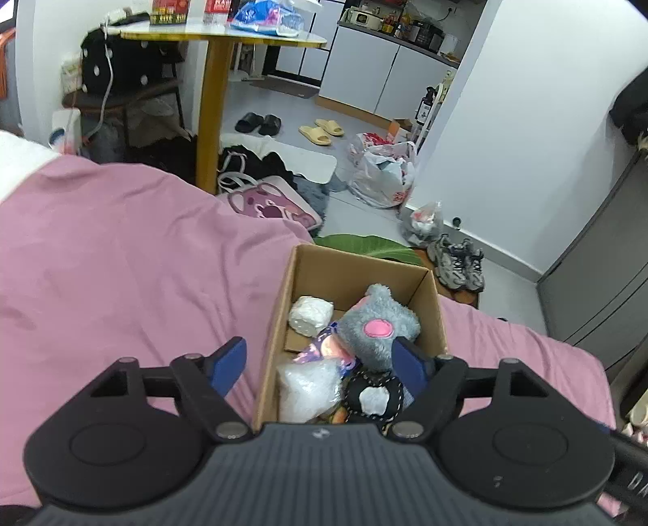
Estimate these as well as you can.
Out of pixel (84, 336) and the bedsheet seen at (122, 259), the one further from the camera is the bedsheet seen at (122, 259).
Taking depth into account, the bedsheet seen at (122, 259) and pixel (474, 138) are 124.3 centimetres apart.
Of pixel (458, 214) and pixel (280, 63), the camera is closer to pixel (458, 214).
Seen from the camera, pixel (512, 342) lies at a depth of 40.7 centimetres.
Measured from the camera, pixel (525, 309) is 121.2 centimetres away.
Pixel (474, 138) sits 102.5 centimetres from the camera.
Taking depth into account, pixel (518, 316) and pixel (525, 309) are 9.1 centimetres apart.
